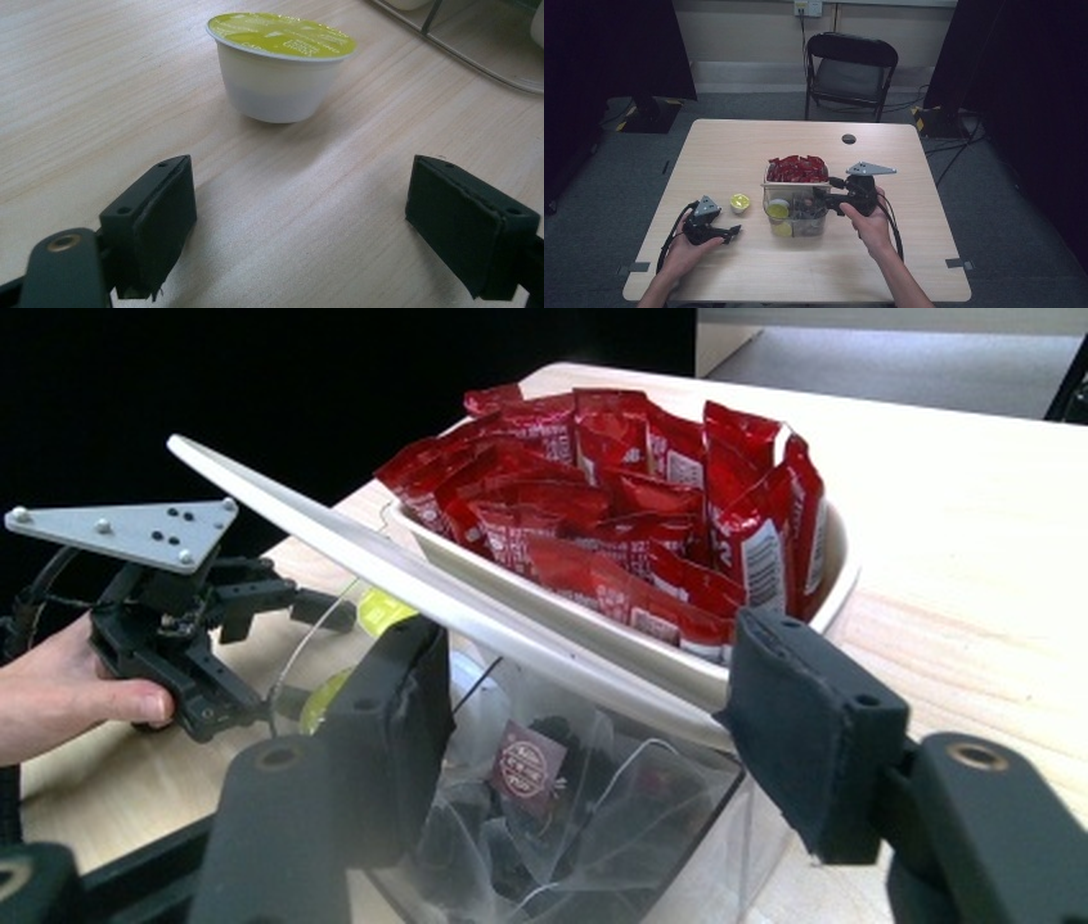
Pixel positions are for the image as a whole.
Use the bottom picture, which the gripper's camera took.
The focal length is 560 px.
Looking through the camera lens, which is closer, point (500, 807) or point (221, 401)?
point (500, 807)

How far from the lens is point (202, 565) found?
0.276 m

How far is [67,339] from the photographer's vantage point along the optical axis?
0.584m

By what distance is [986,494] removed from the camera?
32.3 centimetres

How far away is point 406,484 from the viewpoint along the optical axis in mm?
192

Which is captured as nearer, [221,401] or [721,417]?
[721,417]

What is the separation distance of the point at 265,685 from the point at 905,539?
39.9 centimetres

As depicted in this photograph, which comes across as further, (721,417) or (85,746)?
(85,746)

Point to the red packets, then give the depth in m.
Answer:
[617, 502], 0.160 m

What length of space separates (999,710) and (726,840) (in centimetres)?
18.0

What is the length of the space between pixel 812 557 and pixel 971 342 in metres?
1.767

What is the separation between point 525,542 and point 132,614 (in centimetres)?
24.7

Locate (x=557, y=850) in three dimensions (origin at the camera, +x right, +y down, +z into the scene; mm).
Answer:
(4, 62, 147)

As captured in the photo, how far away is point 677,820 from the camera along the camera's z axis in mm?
126

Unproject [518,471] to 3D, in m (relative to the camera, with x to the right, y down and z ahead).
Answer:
(-0.007, -0.044, 0.169)

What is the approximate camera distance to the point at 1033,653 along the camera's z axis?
0.818ft

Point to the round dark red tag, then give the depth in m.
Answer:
[530,763], 0.154 m

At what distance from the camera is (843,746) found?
0.070 metres

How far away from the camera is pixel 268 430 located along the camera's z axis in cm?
73.9
